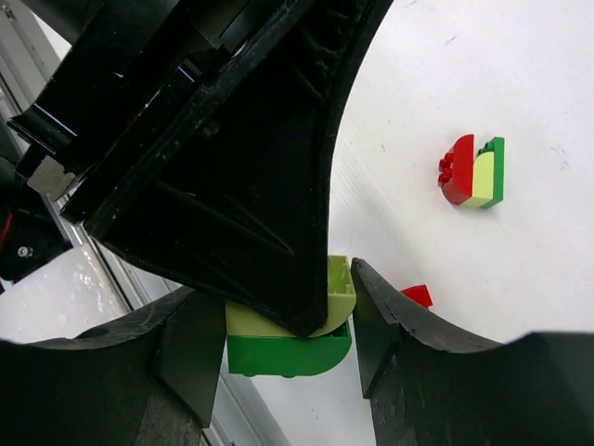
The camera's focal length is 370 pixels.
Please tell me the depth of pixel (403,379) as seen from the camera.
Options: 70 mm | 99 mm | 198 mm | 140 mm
70 mm
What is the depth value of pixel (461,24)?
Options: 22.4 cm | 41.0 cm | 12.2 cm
41.0 cm
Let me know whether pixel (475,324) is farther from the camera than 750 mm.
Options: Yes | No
No
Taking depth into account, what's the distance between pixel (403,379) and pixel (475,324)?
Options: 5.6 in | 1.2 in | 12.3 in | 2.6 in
12.3 in
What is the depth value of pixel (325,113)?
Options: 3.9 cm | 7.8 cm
7.8 cm
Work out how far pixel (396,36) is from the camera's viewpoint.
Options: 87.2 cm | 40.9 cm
40.9 cm
